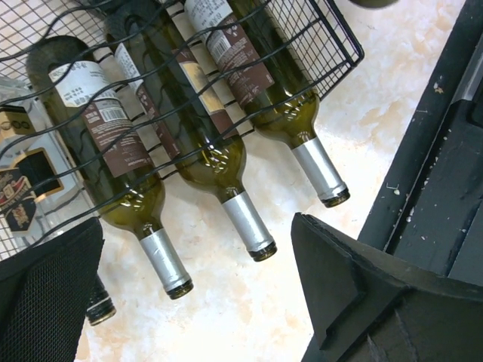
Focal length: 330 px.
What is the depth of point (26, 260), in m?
0.091
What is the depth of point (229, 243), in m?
0.384
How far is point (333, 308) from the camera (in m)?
0.106
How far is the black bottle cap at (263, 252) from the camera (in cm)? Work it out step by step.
Actual size ≈ 2.6 cm
Endpoints: (252, 257), (276, 248)
Size in pixels = √((276 − 252)² + (257 − 248)²) = 26 px
Depth = focal length × actual size / size in pixels = 330 × 2.6 / 26 = 33.0 cm
